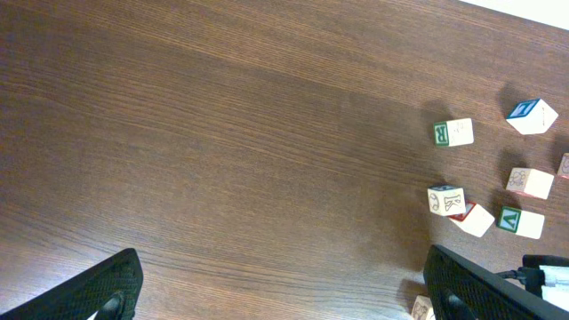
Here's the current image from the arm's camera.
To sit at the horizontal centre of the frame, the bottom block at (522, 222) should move left.
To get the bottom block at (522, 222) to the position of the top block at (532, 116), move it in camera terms 0.01 meters right, 0.13 meters up and 0.00 meters back.
